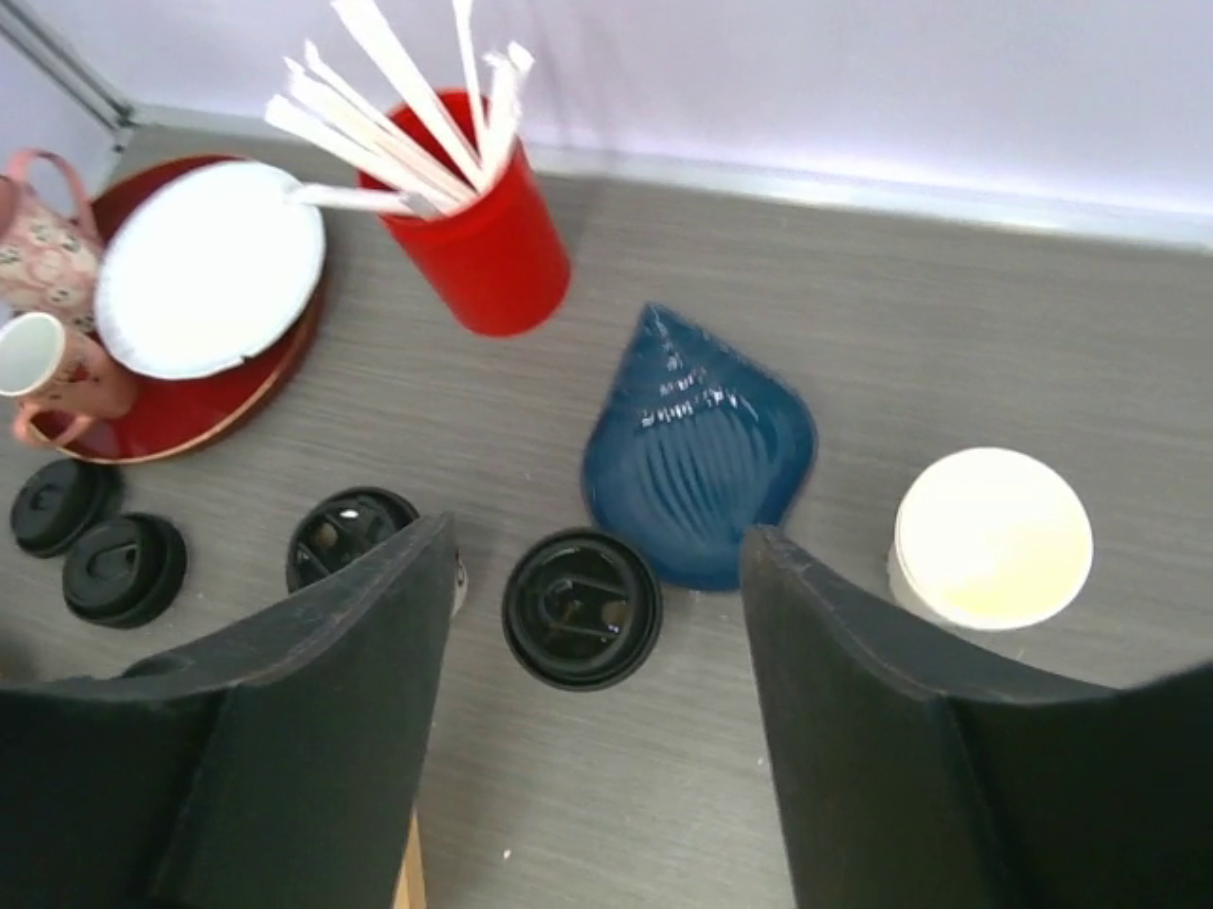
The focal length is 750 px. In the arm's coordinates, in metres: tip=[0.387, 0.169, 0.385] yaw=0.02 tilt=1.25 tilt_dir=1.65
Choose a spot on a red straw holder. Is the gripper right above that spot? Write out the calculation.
Red straw holder: pixel (495, 260)
Going straight down, the gripper lands at: (705, 683)
Offset right in the image ~ -0.124 m
Offset up in the image ~ 0.269 m
Image right, in the arm's axes = (cos(yaw), sin(yaw)) = (cos(0.02), sin(0.02)) = (1.000, 0.020)
Image up, in the arm's axes = (-sin(yaw), cos(yaw)) = (-0.020, 1.000)
Move = offset right * image right + offset up * image up = -0.124 * (1.000, 0.020) + 0.269 * (-0.020, 1.000) = (-0.129, 0.267) m
Target = tip + move = (0.387, 0.169) + (-0.129, 0.267) = (0.258, 0.436) m
Length of the move = sqrt((-0.129)**2 + 0.267**2) = 0.297 m
Lined up (within 0.02 m)? 0.297 >= 0.02, so no
